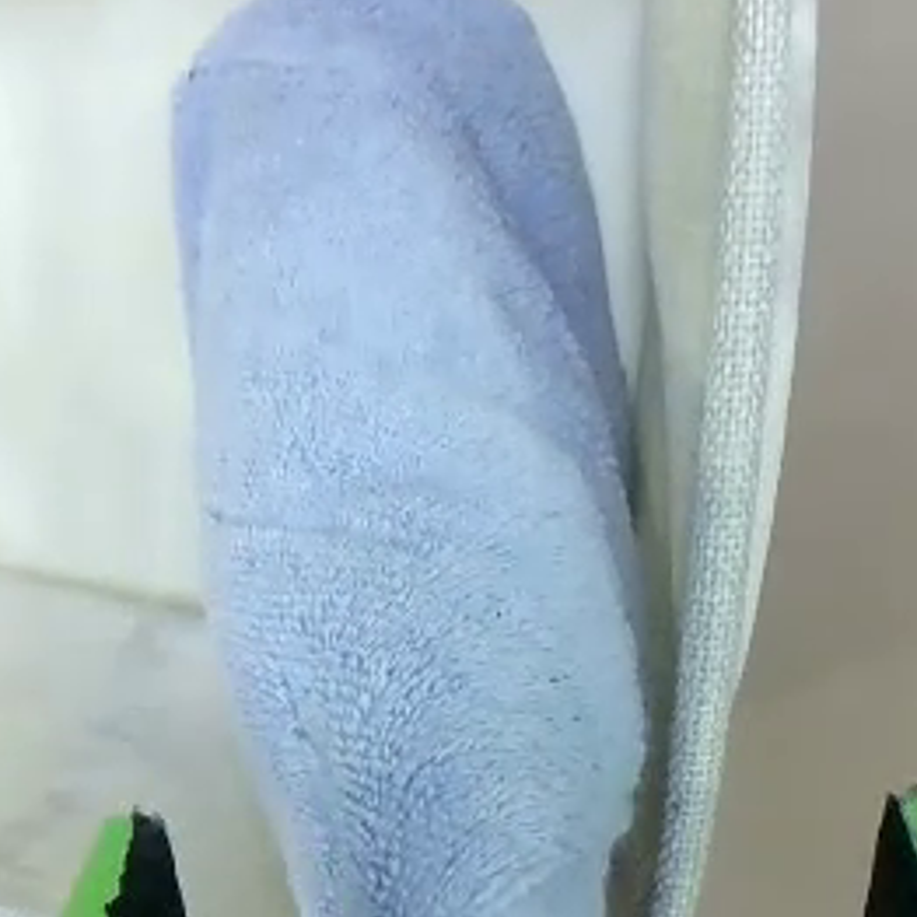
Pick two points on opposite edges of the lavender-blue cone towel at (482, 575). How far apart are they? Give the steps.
Real size ≈ 5.9 cm
Edges: (213, 602), (634, 561)
Apparent size = √((634 − 213)² + (602 − 561)²) = 423 px
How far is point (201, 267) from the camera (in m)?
0.214
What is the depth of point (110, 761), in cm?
26.5
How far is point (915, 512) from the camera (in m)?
0.292
